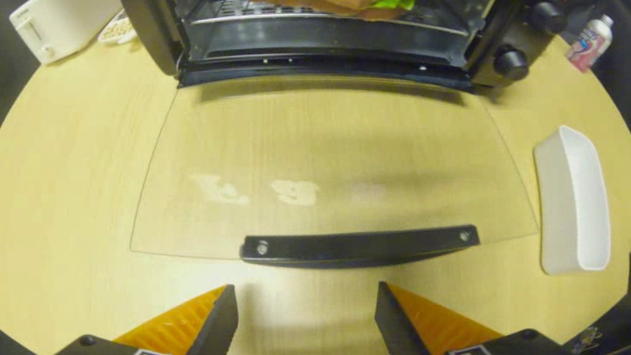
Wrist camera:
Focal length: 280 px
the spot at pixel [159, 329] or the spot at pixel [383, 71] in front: spot at pixel [159, 329]
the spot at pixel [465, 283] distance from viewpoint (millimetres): 163
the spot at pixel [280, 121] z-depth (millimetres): 225
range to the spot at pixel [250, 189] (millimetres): 194
